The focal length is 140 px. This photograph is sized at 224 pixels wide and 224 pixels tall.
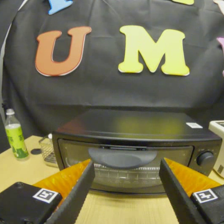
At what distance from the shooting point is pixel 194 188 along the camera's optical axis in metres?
0.074

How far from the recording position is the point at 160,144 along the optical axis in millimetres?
212

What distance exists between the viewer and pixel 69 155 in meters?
0.246

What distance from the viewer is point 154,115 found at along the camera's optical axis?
369 mm

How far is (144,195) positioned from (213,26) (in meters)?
1.049

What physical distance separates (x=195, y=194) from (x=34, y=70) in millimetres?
789

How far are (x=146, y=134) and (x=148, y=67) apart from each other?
460 mm

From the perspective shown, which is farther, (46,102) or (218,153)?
(46,102)

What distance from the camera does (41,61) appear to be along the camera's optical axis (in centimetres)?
61.4

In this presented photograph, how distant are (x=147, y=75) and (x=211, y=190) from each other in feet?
1.944

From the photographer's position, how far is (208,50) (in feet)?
1.794

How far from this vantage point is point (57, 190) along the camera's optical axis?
0.082 m

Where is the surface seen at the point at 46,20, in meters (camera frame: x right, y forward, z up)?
(-0.437, 0.603, 0.648)

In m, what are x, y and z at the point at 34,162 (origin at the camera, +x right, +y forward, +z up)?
(-0.278, 0.403, -0.200)

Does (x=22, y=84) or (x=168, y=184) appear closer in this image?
(x=168, y=184)

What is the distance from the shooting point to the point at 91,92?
0.606 m

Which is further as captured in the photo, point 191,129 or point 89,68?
point 89,68
